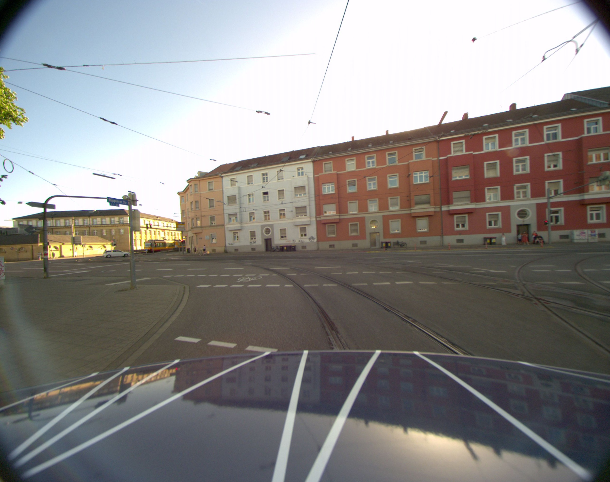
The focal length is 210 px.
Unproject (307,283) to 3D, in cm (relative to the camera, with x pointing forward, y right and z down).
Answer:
(837, 3, 158)

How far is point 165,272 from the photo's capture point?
1442 cm

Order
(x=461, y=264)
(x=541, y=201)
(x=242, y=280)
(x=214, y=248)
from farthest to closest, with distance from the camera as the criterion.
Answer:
1. (x=214, y=248)
2. (x=541, y=201)
3. (x=461, y=264)
4. (x=242, y=280)

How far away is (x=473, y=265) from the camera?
416 inches

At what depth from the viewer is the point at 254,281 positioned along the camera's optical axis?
30.7ft

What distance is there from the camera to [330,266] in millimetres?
12771

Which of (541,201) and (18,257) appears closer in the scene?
(541,201)

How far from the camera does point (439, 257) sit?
1468cm

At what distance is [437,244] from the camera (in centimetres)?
3009

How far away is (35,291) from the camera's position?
364 inches

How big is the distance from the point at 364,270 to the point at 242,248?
107ft

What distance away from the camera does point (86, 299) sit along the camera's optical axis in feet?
24.8

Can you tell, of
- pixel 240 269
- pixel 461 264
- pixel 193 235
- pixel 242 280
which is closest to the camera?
pixel 242 280

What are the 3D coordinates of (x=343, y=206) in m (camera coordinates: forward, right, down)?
(33.94, 5.89, -5.74)

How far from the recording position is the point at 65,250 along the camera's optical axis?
2091 inches

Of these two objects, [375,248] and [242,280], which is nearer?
[242,280]

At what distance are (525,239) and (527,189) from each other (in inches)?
255

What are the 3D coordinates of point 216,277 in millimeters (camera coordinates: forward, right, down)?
(11010, -4593, 1764)

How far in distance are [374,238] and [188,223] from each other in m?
42.7

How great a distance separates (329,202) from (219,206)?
21.6m

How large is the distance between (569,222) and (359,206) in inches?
973

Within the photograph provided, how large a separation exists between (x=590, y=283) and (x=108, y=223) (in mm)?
101304

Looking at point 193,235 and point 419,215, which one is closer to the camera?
point 419,215
